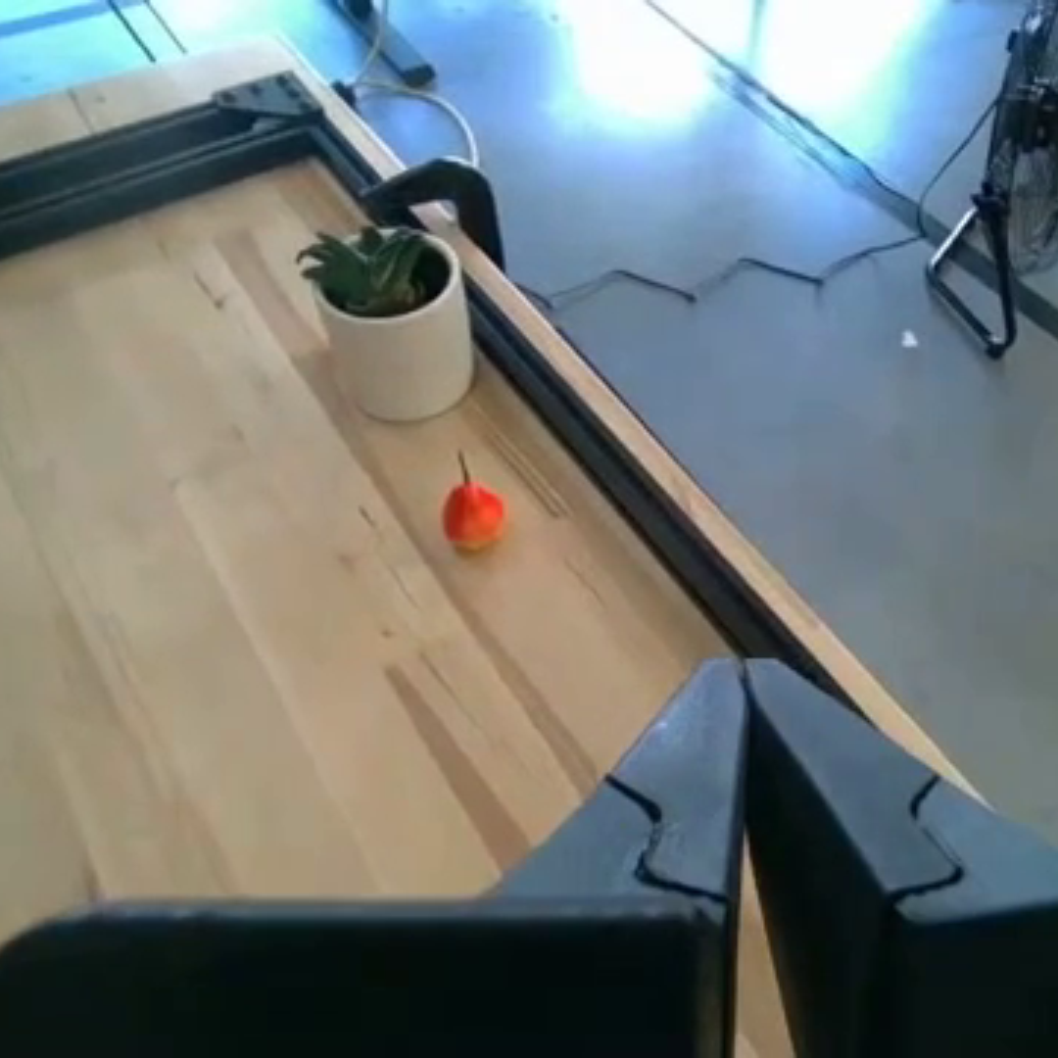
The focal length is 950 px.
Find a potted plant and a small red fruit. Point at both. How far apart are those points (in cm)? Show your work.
Potted plant: at (386, 274), depth ≈ 48.3 cm
Small red fruit: at (477, 509), depth ≈ 46.3 cm
Gap in the image plane ≈ 13.1 cm
Depth gap = 48.3 − 46.3 = 2.0 cm
Distance = √(gap in the image plane² + depth gap²) = √(13.1² + 2.0²) = 13.3 cm
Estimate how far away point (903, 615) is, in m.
1.49
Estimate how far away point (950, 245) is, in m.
1.95
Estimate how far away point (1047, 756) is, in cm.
135.5
